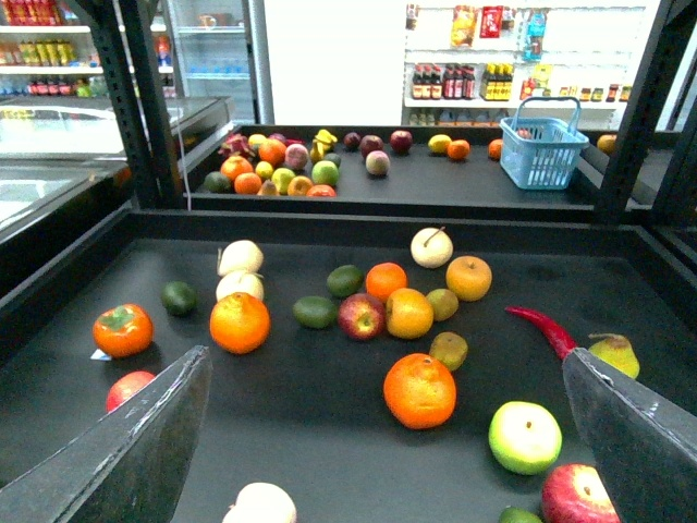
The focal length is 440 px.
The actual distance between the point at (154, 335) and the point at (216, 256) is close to 27.6 cm.
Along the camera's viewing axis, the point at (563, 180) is 142.4 cm out.
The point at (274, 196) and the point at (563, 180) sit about 95.2 cm from each other.
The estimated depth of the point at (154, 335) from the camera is 76.7 cm.
